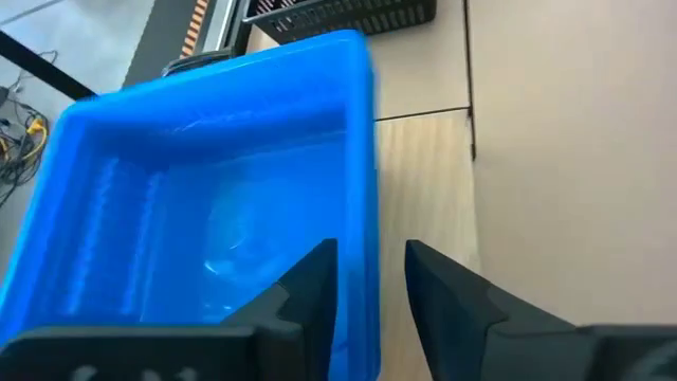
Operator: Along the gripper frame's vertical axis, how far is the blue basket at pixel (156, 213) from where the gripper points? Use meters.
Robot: 0.030 m down
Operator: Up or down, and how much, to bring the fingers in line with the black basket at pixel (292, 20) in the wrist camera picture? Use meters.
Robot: 0.097 m up
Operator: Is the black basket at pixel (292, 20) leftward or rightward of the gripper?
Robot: left
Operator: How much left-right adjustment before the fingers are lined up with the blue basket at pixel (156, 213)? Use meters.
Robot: 0.127 m to the left
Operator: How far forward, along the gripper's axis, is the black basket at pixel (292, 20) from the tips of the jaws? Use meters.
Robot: 0.241 m
